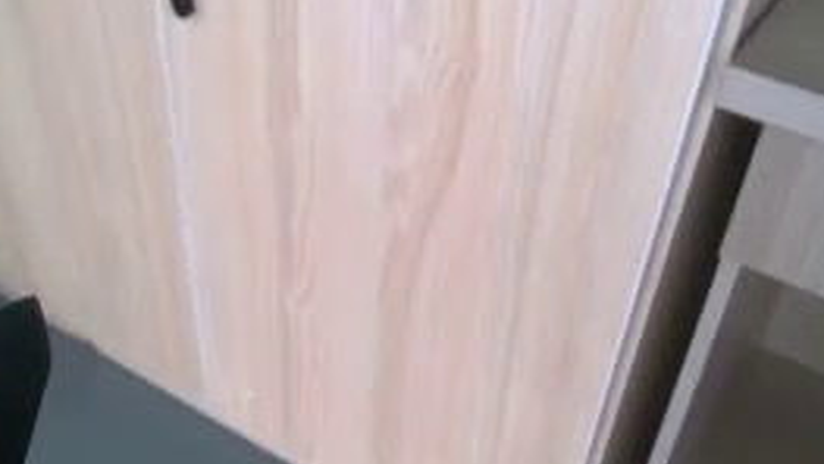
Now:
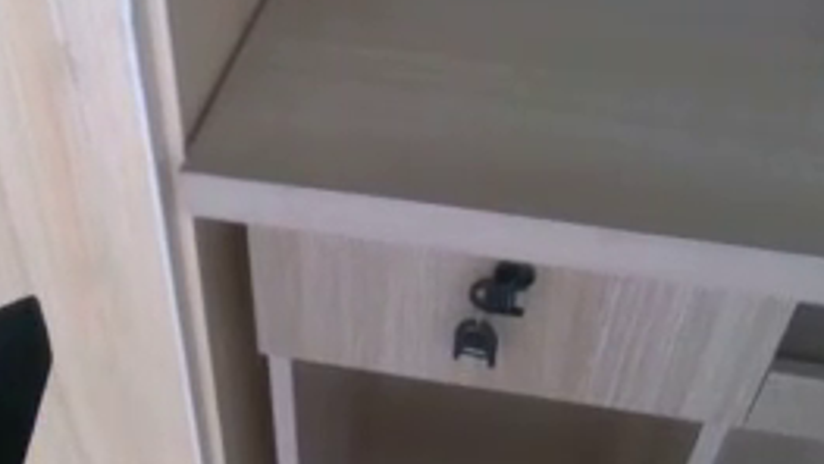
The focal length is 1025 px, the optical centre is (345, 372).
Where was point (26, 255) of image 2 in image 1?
[556, 115]
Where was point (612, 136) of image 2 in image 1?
out of view
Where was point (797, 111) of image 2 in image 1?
out of view
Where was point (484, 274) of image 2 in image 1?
out of view
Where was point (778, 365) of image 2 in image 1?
out of view
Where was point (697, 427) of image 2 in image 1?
out of view
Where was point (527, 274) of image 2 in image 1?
out of view
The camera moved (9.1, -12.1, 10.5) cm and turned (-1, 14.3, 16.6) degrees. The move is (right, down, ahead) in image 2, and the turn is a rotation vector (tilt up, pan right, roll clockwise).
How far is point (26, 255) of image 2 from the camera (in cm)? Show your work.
Same point in image 1: (556, 115)
Lens distortion: small
Without the rotation = (556, 115) rotated by (1, -14.3, -16.6) degrees = (217, 86)
Shift in x = 217 - 26 = 191 px
Pixels from centre = 217 - 345 = -128 px
Depth = (focal length * move right - pixels from centre * move ahead) / shift = (1025 * 9.1 - (-128) * 10.5) / 191 = (9327.5 - (-1344)) / 191 = 10671.5 / 191 = 55.9 cm
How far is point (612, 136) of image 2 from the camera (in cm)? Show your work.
Same point in image 1: out of view, so can't triangulate
Estimated depth: about 52.4 cm
